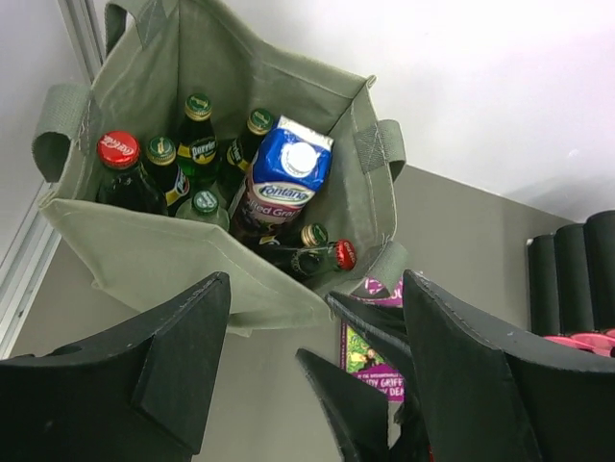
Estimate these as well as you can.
Find the true width of the green cap at (160, 148). Measure in mm.
27 mm
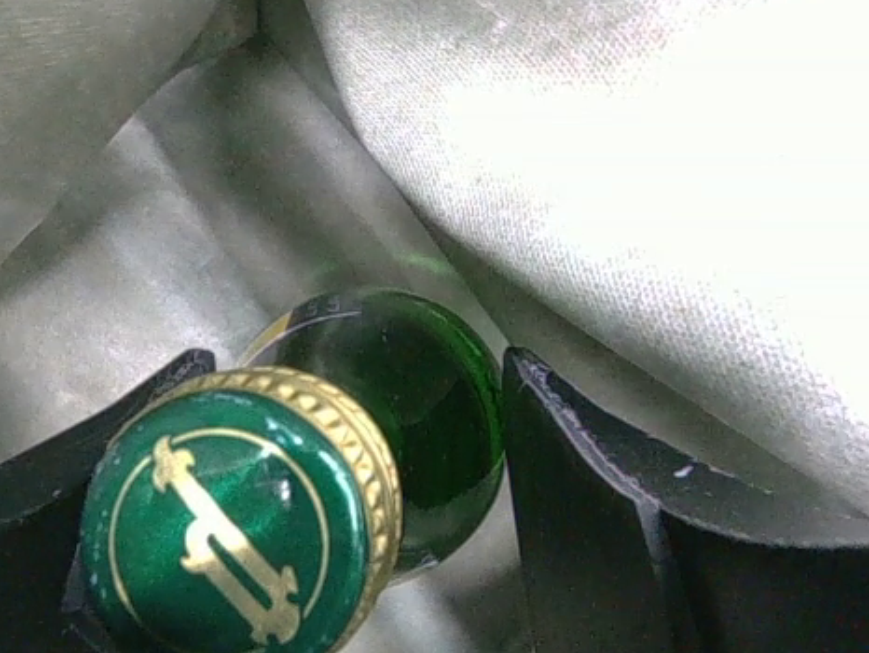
Find the true width of the green Perrier bottle. Measure in mm.
28 mm
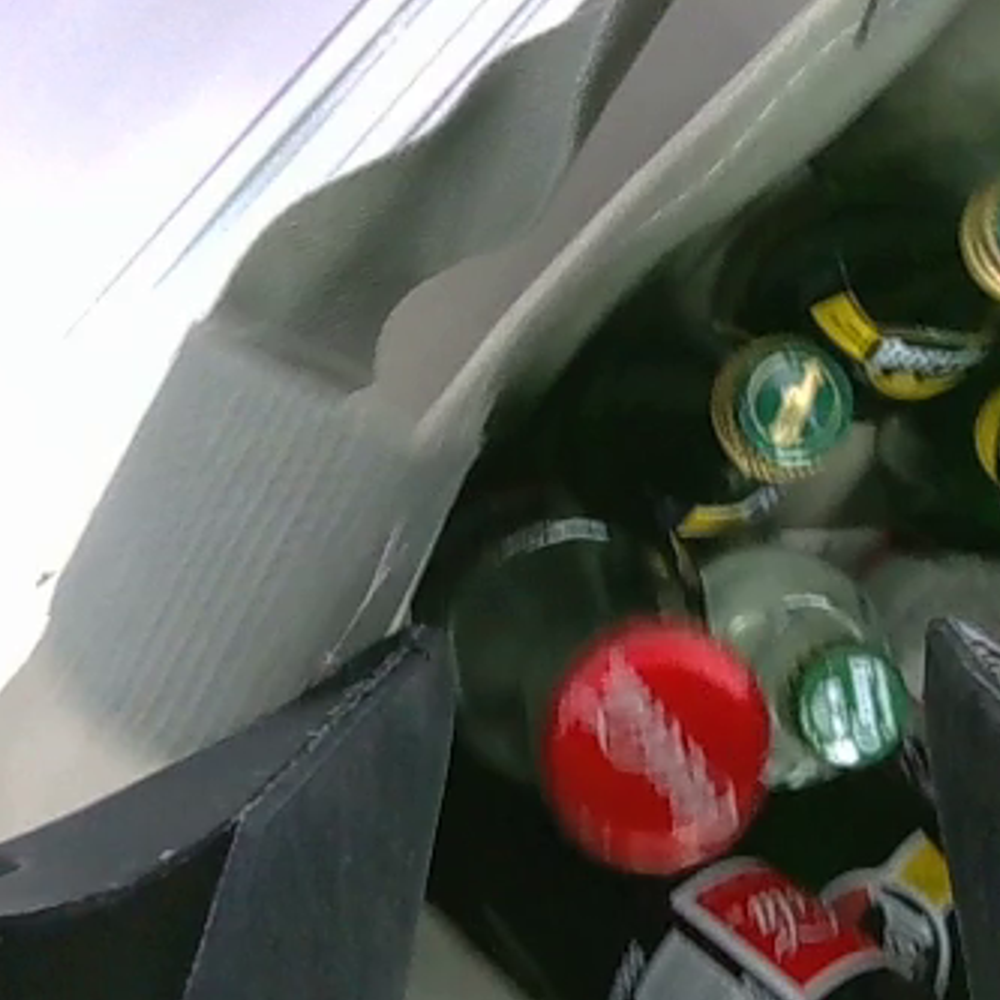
Find the true width of the red cap at (656, 728). Measure in mm.
25 mm
